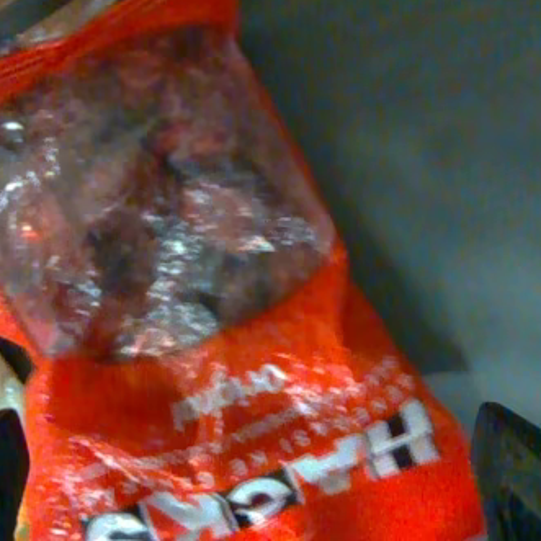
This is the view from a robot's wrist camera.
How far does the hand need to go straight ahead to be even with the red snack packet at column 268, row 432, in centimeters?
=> 1.9
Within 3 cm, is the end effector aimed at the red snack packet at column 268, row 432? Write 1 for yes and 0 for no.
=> 1
